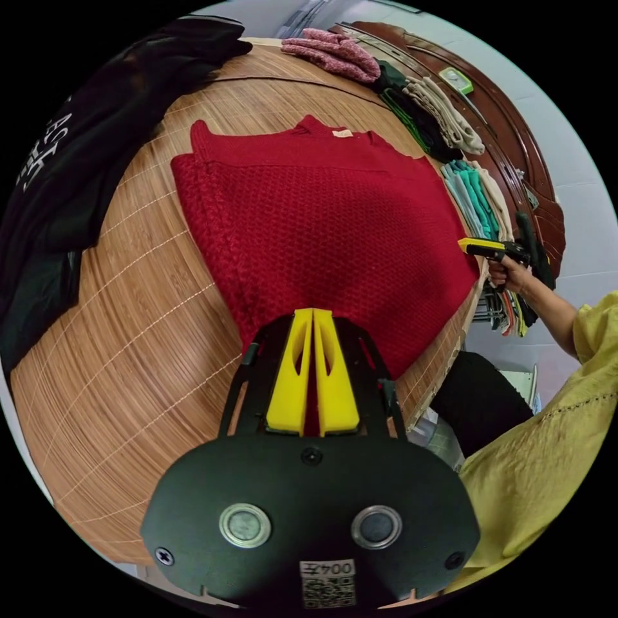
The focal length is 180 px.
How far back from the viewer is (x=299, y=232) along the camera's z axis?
18.9 centimetres

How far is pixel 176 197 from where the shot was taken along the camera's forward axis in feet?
0.534

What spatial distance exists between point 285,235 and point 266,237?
2.1 cm

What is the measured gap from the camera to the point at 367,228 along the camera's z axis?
23.2cm

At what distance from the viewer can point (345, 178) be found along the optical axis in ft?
0.762

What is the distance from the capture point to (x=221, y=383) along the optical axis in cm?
17.8

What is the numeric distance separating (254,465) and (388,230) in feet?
1.009

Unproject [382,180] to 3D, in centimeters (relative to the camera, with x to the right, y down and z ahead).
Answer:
(13.3, -25.5, 27.3)

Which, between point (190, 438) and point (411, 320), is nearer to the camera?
point (190, 438)

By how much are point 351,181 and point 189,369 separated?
338 millimetres

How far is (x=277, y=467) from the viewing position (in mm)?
43

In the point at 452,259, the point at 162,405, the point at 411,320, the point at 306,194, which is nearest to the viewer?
the point at 162,405

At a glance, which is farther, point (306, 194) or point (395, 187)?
point (395, 187)

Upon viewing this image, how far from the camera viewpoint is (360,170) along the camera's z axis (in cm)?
25.6

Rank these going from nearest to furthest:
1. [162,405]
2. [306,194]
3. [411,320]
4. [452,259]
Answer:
[162,405] < [306,194] < [411,320] < [452,259]

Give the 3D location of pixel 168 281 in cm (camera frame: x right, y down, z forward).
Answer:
(-15.8, -3.7, 16.0)

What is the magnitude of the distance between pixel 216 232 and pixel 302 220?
0.095 meters

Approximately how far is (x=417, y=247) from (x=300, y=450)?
1.135 ft

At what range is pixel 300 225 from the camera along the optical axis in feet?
0.624

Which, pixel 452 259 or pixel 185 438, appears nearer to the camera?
pixel 185 438

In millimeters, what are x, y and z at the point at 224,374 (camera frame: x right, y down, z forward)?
(-96, 65, 180)

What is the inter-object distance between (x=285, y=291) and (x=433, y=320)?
264 millimetres

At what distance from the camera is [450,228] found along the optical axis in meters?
0.377
